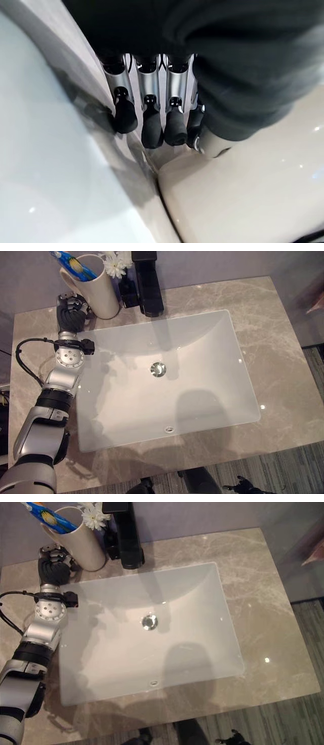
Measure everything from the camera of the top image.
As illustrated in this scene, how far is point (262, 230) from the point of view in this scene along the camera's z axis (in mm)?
109

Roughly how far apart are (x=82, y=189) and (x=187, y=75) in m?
0.10

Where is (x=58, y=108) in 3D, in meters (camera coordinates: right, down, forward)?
(-0.049, -0.010, 0.073)

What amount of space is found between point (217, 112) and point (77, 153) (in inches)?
2.63

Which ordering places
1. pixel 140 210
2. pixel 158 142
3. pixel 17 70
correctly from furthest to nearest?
pixel 158 142 → pixel 140 210 → pixel 17 70

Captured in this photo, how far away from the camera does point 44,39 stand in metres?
0.09

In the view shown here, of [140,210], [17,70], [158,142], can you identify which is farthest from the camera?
[158,142]

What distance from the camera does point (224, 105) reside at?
0.225 feet

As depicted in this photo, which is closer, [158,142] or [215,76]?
[215,76]

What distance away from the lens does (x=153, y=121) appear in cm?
12.9

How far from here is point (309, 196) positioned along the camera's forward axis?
4.35 inches

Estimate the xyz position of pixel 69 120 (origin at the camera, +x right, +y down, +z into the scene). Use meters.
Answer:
(-0.046, -0.005, 0.076)

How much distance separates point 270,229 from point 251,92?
0.10 m

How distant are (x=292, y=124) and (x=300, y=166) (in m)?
0.03

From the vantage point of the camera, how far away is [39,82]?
0.07 m

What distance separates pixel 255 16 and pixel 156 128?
0.10 meters

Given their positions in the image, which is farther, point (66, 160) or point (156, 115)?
point (156, 115)

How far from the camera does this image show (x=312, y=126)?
0.11 metres

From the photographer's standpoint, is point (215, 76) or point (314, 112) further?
point (314, 112)

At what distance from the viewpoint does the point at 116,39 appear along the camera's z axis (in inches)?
2.71

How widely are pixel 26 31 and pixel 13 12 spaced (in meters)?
0.01

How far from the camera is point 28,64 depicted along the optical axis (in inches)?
2.63

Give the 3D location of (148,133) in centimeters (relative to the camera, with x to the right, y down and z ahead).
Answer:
(-1.4, 0.2, 12.4)
